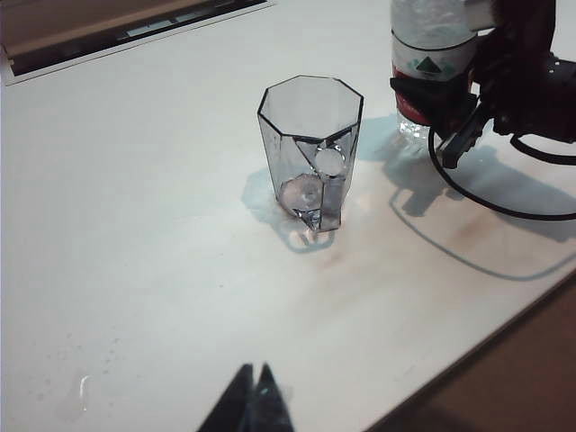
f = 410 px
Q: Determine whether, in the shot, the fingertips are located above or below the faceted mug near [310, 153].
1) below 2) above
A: 1)
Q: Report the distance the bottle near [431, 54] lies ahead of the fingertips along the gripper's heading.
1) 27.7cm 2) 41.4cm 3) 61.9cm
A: 1)
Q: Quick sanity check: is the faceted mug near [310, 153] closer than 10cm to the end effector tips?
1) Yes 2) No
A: 2)
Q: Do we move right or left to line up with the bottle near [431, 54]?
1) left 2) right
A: 2)
